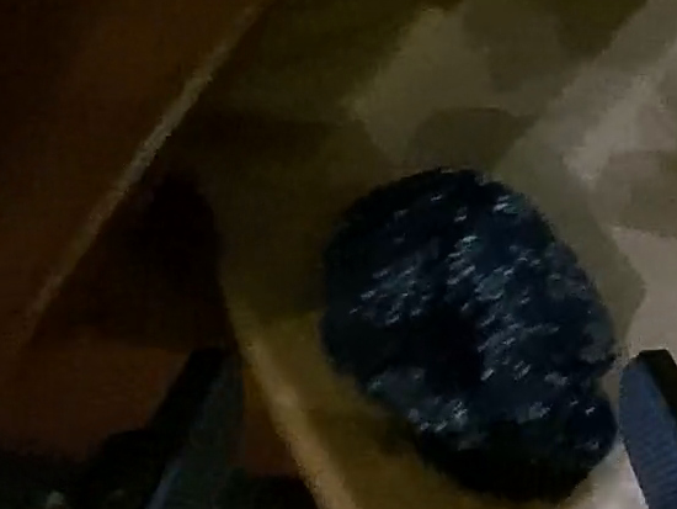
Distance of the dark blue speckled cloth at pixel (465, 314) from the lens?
about 17.7 centimeters
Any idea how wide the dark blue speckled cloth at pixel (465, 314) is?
about 5.9 centimeters
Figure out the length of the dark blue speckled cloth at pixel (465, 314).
about 9.2 centimeters
